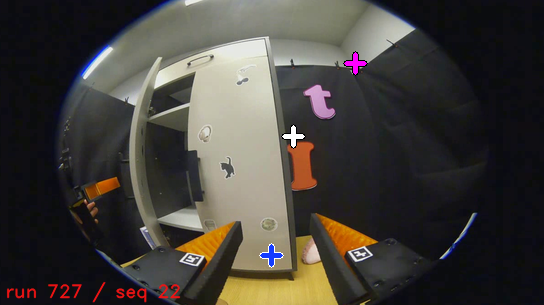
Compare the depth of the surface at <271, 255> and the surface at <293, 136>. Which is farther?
The surface at <293, 136>.

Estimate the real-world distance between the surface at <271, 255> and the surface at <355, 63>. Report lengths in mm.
1623 millimeters.

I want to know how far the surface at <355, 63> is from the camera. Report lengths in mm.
934 millimeters.

